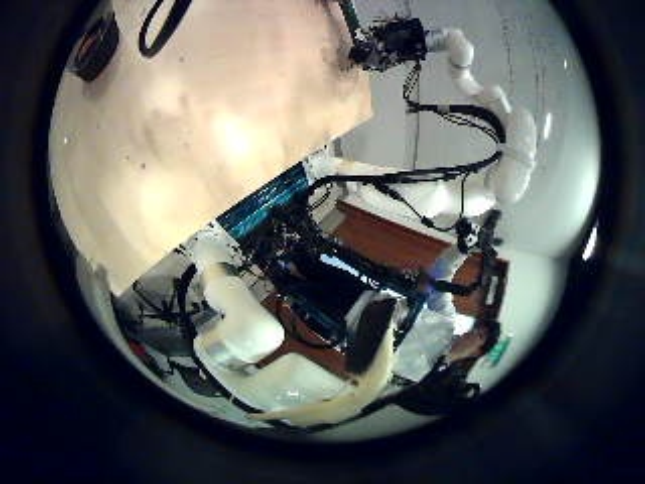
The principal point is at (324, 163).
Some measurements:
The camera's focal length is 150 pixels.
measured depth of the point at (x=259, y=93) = 13 in.
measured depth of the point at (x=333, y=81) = 19 in.
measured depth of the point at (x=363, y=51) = 15 in.
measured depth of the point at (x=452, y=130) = 33 in.
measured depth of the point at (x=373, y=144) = 53 in.
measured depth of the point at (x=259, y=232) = 18 in.
